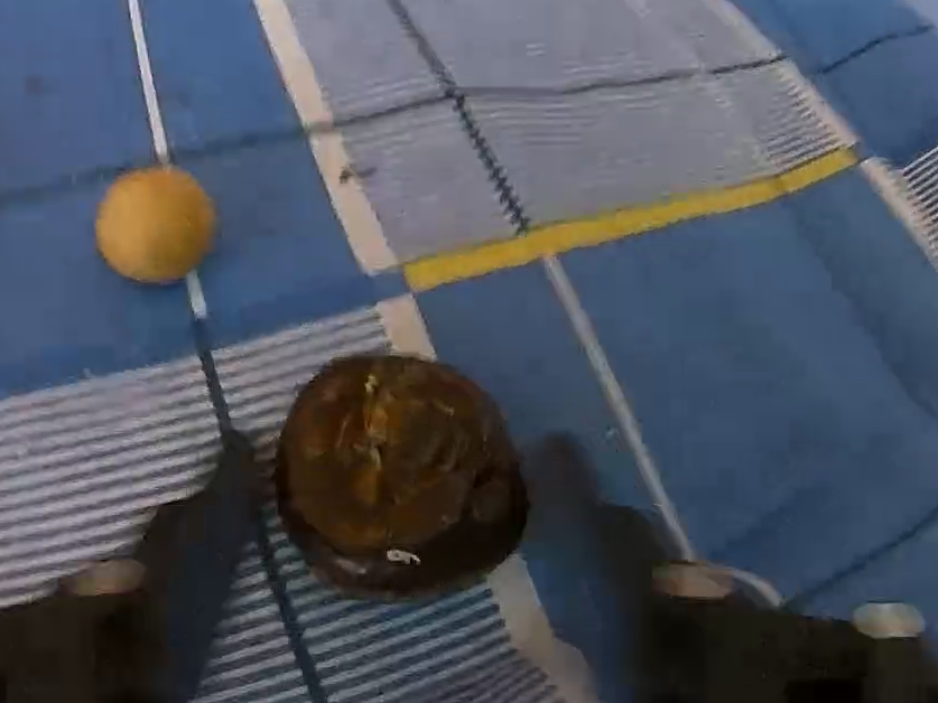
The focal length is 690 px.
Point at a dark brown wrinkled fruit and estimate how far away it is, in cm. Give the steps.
Location: (402, 477)
Endpoints: (274, 487), (520, 461)
Size in pixels = √((520 − 274)² + (487 − 461)²) = 247 px
Actual size ≈ 4.1 cm
Depth = focal length × actual size ÷ size in pixels = 690 × 4.1 ÷ 247 = 11.5 cm
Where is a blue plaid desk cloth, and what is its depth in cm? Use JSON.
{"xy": [627, 44], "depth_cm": 21.1}
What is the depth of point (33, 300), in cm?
13.4
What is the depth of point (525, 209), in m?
0.17
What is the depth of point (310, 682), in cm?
10.6
